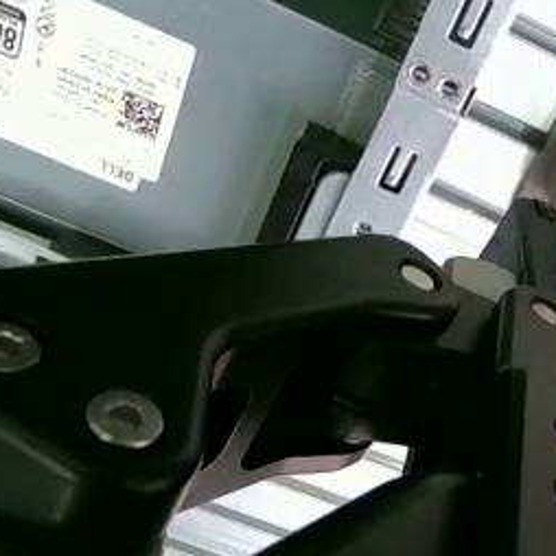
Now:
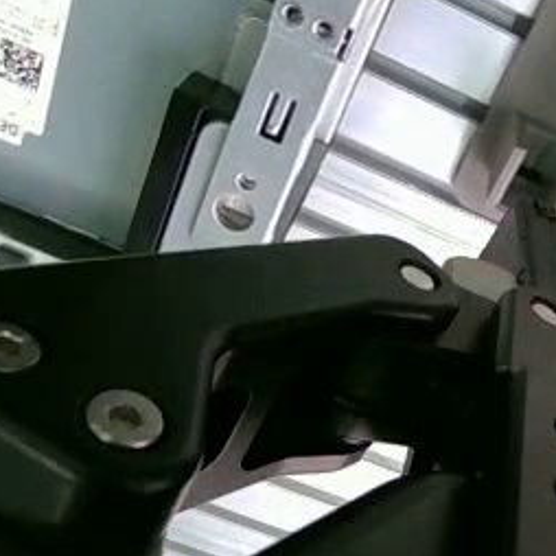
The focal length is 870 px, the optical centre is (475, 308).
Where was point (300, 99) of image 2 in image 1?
[421, 153]
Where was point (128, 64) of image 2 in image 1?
[246, 115]
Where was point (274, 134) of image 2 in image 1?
[393, 185]
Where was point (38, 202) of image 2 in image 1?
[148, 245]
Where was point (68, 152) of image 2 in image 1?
[181, 197]
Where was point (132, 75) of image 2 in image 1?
[249, 125]
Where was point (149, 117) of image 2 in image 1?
[264, 165]
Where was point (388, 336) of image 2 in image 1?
on the gripper
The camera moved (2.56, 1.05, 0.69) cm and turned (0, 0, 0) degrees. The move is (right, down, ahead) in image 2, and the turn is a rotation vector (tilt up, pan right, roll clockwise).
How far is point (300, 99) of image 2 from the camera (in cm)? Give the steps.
Match in image 1: (421, 153)
Lens distortion: small
Corrected for the turn = (421, 153) rotated by (0, 0, 0) degrees = (421, 153)
Shift in x = 421 - 300 = 121 px
Pixels from centre = 421 - 475 = -54 px
Depth = (focal length · move right - pixels from centre · move ahead) / shift = (870 · 2.56 - (-54) · 0.69) / 121 = (2227.2 - (-37.26)) / 121 = 2264.46 / 121 = 18.7 cm
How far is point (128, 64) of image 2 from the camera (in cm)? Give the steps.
Match in image 1: (246, 115)
Lens distortion: small
Corrected for the turn = (246, 115) rotated by (0, 0, 0) degrees = (246, 115)
Shift in x = 246 - 128 = 118 px
Pixels from centre = 246 - 475 = -229 px
Depth = (focal length · move right - pixels from centre · move ahead) / shift = (870 · 2.56 - (-229) · 0.69) / 118 = (2227.2 - (-158.01)) / 118 = 2385.21 / 118 = 20.2 cm
